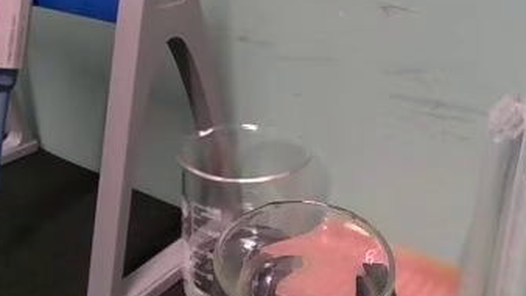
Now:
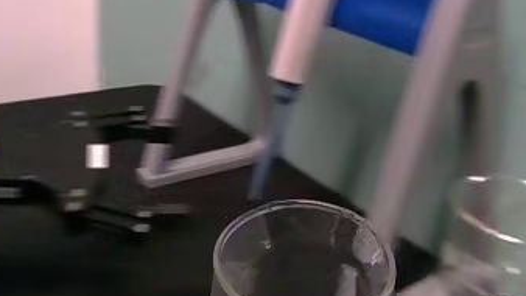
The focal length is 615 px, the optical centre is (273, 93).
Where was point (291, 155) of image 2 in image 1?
[50, 145]
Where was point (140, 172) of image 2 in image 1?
out of view
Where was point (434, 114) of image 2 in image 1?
[142, 76]
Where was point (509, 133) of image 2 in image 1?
[235, 84]
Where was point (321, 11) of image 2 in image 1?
out of view
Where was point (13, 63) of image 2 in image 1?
out of view
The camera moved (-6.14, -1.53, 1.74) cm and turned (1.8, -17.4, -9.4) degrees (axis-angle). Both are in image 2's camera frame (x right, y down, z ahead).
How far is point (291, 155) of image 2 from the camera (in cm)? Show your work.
Same point in image 1: (50, 145)
Lens distortion: small
Corrected for the turn = (50, 145) rotated by (-1.8, 17.4, 9.4) degrees = (238, 141)
Parallax in x = 238 − 291 = -53 px
Pixels from centre = 238 − 273 = -35 px
Depth = (focal length × move right − pixels from centre × move ahead) / parallax = (615 × (-6.14) − (-35) × 1.74) / (-53) = (-3776.1 − (-60.9)) / (-53) = -3715.2 / (-53) = 70.1 cm
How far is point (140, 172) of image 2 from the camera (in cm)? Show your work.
Same point in image 1: out of view, so can't triangulate
Estimated depth ≈ 62.1 cm
